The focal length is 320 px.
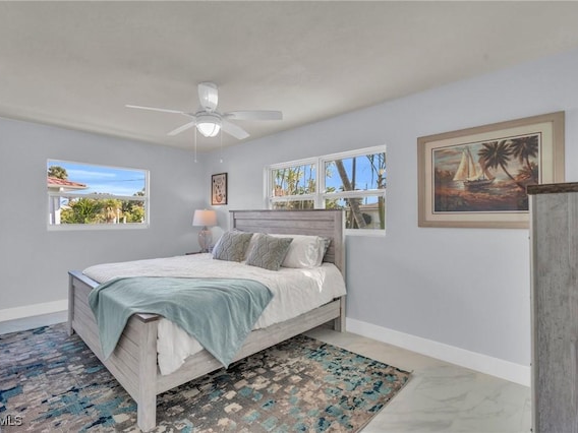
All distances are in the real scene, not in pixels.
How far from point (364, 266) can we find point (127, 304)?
233cm

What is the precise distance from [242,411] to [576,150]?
2.88 m

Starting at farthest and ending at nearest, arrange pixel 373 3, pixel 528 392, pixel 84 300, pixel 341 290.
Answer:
pixel 341 290 > pixel 84 300 > pixel 528 392 > pixel 373 3

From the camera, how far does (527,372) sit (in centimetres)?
246

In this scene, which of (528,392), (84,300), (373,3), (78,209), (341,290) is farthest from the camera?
(78,209)

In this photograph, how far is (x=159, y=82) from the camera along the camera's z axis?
2689 millimetres

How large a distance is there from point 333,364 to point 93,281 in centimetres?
222

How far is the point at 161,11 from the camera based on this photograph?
1786mm

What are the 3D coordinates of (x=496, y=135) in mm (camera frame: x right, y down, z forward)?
(1656, -648, 2634)

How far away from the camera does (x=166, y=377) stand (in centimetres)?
196

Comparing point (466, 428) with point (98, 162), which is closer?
point (466, 428)

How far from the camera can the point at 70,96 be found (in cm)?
299

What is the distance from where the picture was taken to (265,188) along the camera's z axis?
4.65 meters

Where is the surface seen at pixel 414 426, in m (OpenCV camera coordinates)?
(0.76, 1.28, 1.98)

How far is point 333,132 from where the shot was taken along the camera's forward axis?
3775 millimetres

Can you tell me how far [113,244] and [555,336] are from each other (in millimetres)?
4902

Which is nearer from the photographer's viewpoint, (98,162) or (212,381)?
(212,381)

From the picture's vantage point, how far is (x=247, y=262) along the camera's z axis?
3.48 m

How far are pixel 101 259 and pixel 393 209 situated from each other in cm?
398

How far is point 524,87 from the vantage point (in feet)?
8.27

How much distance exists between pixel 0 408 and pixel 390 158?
12.0 ft

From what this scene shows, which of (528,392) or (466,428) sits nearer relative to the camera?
(466,428)

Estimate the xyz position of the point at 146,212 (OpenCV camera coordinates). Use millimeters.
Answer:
(-2281, -56, 5030)
